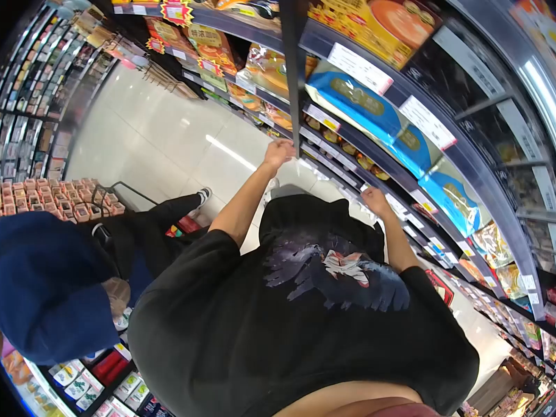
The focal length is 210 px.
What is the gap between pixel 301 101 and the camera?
51.7 centimetres

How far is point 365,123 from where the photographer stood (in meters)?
0.420

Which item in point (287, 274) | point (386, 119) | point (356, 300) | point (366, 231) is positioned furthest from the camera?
point (366, 231)

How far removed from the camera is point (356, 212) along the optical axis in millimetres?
1386

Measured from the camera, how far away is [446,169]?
1.296ft

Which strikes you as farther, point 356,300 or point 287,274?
point 287,274

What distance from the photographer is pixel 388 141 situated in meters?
0.407

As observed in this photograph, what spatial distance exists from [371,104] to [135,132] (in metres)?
1.999

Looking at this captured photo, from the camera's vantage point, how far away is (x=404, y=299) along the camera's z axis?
0.239m

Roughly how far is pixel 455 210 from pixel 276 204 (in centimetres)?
50.2

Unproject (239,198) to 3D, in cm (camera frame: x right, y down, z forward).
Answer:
(-8.7, -2.3, 48.1)

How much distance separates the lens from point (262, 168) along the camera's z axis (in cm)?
53.3

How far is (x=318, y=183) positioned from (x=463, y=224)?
3.351 feet

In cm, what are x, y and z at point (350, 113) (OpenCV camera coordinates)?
(15.9, -21.6, 42.7)

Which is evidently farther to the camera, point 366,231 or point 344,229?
point 366,231

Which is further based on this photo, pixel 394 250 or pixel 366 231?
pixel 366 231

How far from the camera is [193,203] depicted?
1262mm

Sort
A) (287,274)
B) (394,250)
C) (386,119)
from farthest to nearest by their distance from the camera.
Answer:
(394,250)
(386,119)
(287,274)

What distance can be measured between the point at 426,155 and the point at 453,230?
0.271 metres

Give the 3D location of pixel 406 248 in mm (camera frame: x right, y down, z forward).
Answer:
(313, 98, 450)

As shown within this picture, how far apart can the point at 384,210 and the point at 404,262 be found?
177 millimetres

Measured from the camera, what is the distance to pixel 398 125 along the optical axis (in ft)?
1.263

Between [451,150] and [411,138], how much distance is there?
0.191 m
